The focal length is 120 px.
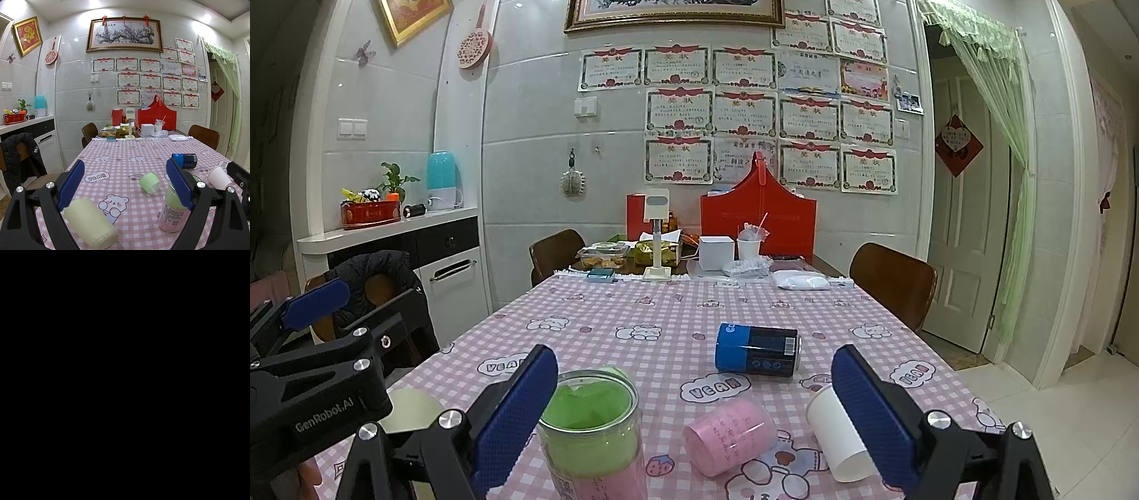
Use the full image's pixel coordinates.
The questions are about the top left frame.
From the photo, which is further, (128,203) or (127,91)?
(127,91)

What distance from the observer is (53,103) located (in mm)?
1327

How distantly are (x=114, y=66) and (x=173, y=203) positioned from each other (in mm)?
1415

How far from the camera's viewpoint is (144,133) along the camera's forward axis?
1011 mm

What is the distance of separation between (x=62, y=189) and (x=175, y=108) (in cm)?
148.7

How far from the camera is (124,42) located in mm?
1217

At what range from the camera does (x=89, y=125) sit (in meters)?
1.084

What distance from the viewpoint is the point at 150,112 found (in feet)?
3.857

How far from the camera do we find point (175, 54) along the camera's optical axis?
4.094ft

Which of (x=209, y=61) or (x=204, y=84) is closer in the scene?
(x=204, y=84)

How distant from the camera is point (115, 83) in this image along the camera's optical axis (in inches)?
52.11

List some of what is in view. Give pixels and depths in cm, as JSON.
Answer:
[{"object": "pale yellow cup", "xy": [90, 223], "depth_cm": 14.7}, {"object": "green cup", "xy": [150, 182], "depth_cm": 30.7}]

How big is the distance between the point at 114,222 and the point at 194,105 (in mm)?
1567

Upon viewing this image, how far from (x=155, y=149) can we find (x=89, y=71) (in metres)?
1.176

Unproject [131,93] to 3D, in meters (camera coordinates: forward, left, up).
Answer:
(1.343, -0.079, 0.370)

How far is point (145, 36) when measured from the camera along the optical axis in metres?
1.195

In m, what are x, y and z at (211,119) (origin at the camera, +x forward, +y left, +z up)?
(1.984, -1.805, 0.118)

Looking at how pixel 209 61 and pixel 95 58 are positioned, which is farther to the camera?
pixel 209 61
